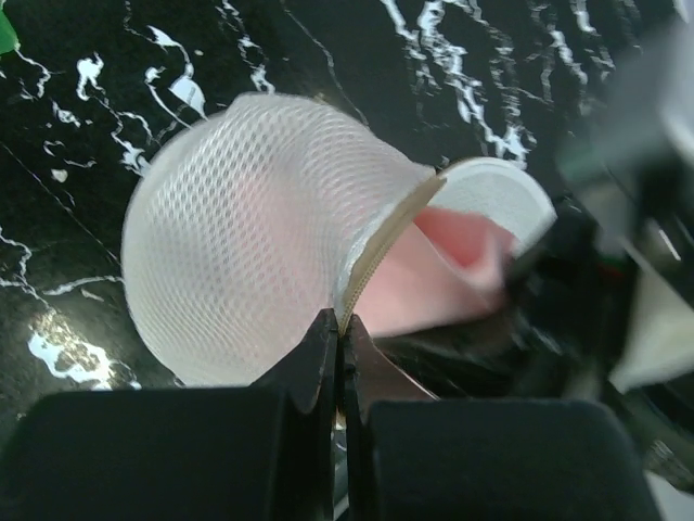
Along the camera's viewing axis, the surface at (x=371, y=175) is 14.0 centimetres out.
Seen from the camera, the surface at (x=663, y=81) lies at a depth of 8.0 centimetres.
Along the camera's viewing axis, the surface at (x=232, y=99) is 24.4 centimetres out.
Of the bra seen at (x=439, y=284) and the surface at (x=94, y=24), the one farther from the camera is the surface at (x=94, y=24).
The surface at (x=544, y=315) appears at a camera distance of 12.0 centimetres.
